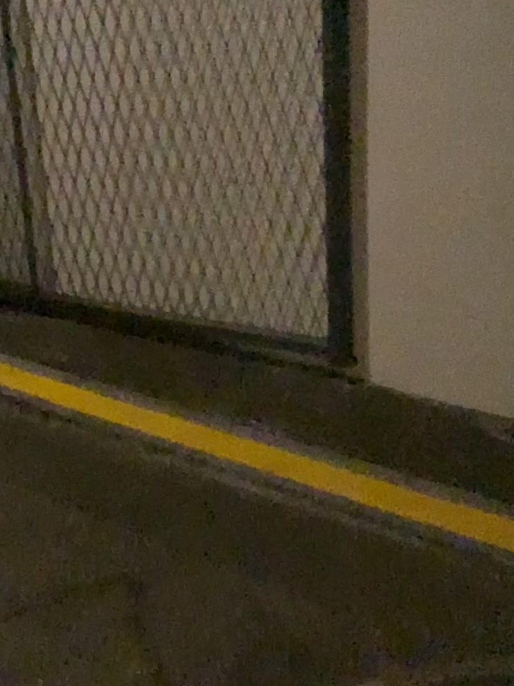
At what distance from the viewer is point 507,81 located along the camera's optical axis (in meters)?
3.41

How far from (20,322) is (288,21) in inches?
72.4

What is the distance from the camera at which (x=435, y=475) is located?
3.38 metres

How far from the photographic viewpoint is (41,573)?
9.75 ft

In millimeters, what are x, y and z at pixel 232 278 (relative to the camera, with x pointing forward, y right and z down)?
(4333, -90, -243)

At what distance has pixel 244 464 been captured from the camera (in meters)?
3.51

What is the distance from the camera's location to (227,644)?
8.65 ft

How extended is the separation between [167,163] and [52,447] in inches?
50.1

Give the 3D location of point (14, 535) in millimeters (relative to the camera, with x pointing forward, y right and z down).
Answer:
(3184, -682, 542)

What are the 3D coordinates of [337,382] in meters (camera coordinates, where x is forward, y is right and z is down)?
(4.02, 0.28, 0.14)

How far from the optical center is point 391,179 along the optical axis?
12.3 ft

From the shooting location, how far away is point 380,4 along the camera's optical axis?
3619mm

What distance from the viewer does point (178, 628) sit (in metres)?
2.71

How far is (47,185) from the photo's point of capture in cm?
490

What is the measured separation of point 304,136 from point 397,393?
929 millimetres
